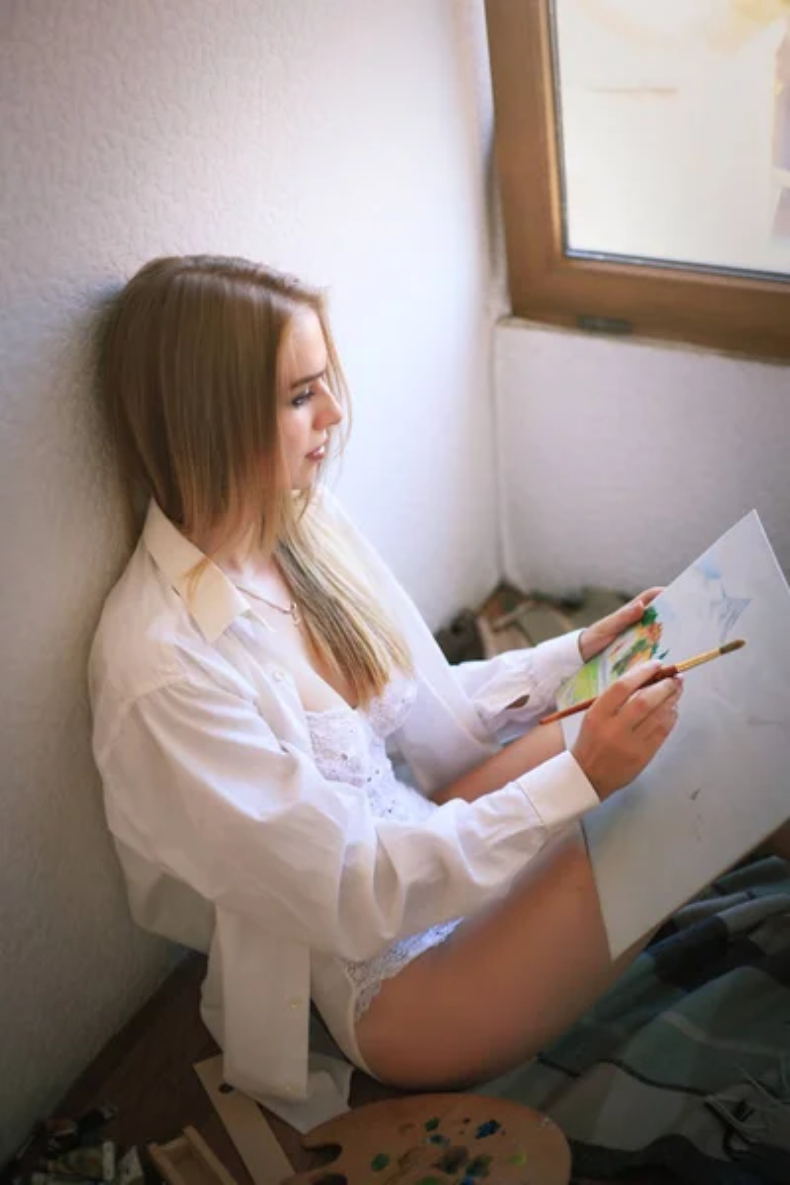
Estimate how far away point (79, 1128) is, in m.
1.35
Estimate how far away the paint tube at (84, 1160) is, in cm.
130.3
